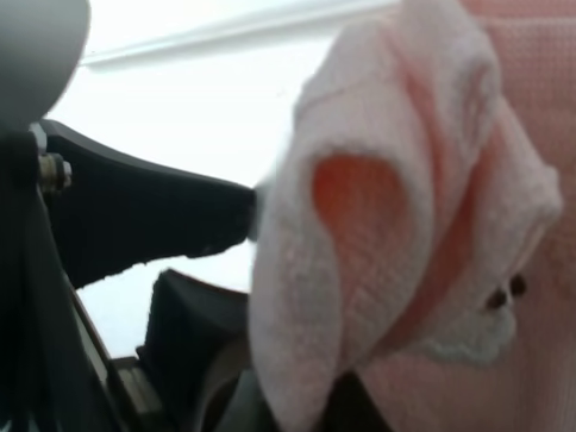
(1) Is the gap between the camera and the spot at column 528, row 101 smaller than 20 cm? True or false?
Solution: True.
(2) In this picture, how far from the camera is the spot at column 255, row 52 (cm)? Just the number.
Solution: 25.0
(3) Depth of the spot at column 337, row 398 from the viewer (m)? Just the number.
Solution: 0.106
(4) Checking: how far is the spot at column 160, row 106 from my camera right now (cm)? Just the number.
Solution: 31.1
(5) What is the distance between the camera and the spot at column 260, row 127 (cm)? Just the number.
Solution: 25.6
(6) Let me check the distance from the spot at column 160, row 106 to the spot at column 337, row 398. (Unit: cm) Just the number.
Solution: 22.6
